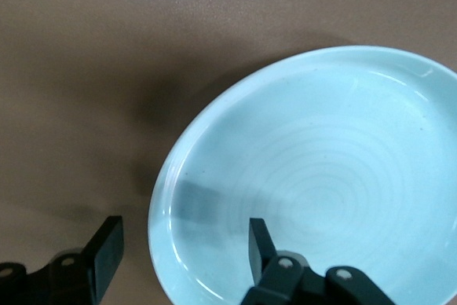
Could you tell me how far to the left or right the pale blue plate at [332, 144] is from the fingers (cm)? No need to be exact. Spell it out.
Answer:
right seven centimetres
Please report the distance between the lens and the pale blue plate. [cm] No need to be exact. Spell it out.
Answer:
fifteen centimetres
